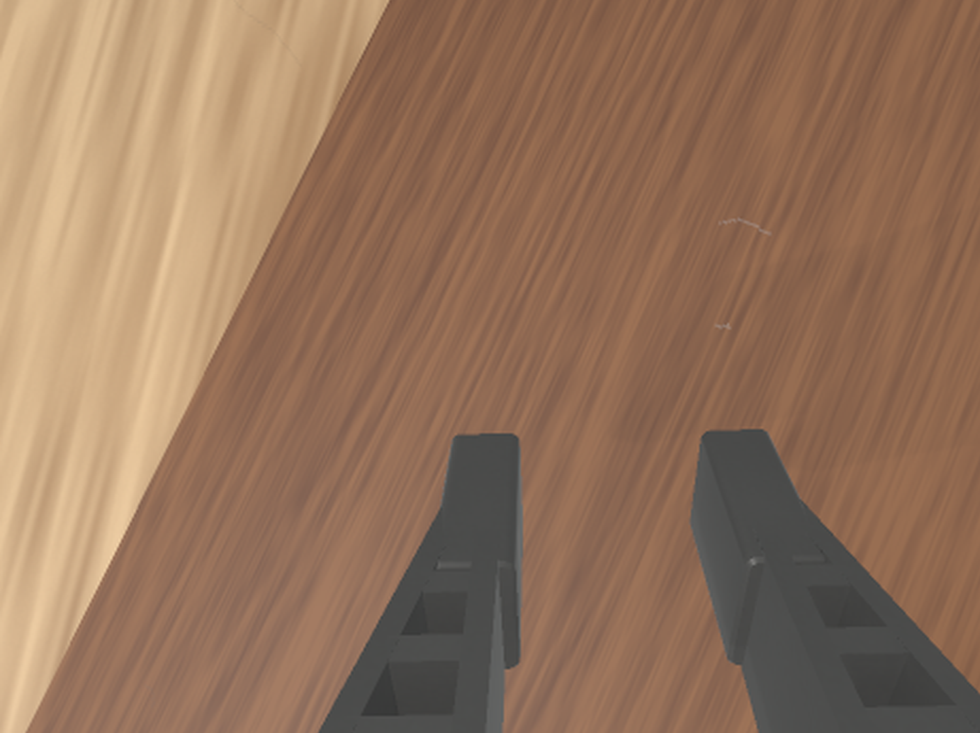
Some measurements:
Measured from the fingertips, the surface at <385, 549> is 0.05 m away.
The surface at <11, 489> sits 0.12 m from the gripper's fingertips.
